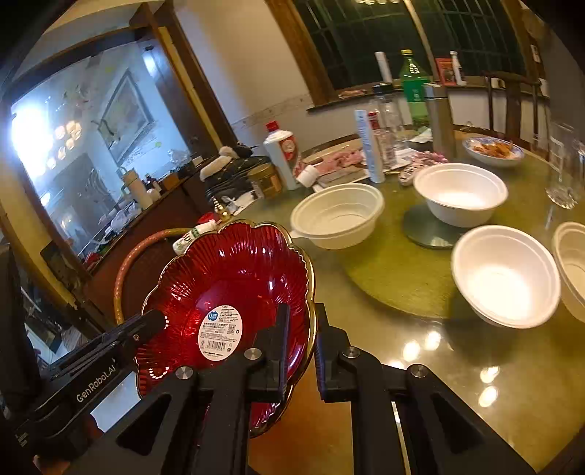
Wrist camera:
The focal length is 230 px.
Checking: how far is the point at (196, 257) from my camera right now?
Roughly 18.6 centimeters from the viewpoint.

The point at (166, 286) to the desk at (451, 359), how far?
Roughly 29.4 centimeters in a straight line.

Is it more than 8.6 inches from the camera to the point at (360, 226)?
yes

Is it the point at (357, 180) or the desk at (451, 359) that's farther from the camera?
My answer is the point at (357, 180).

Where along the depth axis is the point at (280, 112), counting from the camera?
The camera is 158.5 centimeters from the point at (280, 112).

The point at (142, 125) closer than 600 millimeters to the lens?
no

